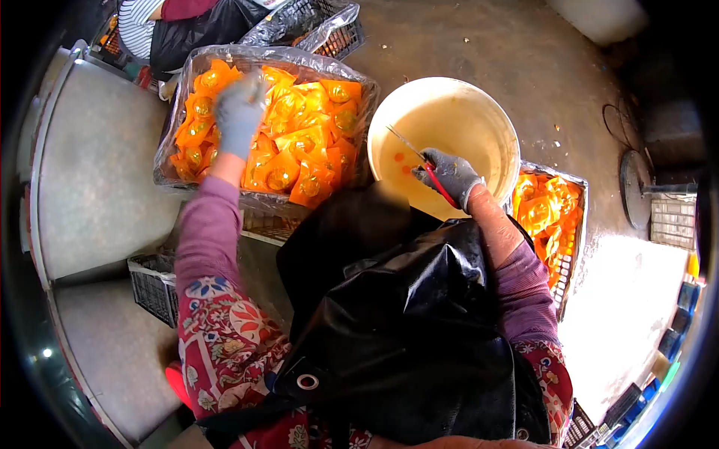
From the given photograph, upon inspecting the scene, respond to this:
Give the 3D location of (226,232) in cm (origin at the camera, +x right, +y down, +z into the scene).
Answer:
(-18.2, 1.1, 27.7)

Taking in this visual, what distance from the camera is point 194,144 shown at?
0.355 m

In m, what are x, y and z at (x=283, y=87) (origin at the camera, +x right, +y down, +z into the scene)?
(-0.163, -0.290, 0.409)

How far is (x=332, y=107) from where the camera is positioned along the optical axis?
0.503 m

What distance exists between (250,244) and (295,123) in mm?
592

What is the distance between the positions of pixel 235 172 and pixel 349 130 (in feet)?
0.987

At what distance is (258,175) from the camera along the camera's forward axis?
1.467 ft

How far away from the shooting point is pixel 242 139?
299 mm

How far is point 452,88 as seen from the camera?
14.81 inches

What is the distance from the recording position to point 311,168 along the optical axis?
1.558 ft

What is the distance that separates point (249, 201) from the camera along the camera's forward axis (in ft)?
1.404

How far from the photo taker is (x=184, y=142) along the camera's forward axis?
35.3 cm

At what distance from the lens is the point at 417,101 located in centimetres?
38.4

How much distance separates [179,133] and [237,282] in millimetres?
375

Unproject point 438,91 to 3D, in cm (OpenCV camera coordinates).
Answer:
(15.2, -25.8, 37.8)

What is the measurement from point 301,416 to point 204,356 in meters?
0.087

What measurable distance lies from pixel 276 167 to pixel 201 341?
15.08 inches
